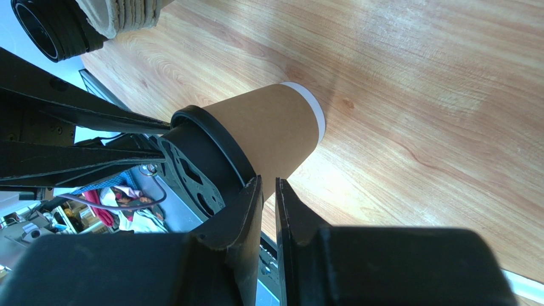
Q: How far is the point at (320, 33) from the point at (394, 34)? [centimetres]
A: approx 4.9 centimetres
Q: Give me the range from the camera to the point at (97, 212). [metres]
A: 0.972 metres, roughly.
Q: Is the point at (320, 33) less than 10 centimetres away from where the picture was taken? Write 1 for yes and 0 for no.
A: 0
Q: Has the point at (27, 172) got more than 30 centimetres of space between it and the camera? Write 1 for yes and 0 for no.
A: 0
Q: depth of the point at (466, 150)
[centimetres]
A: It's roughly 15.3 centimetres from the lens.
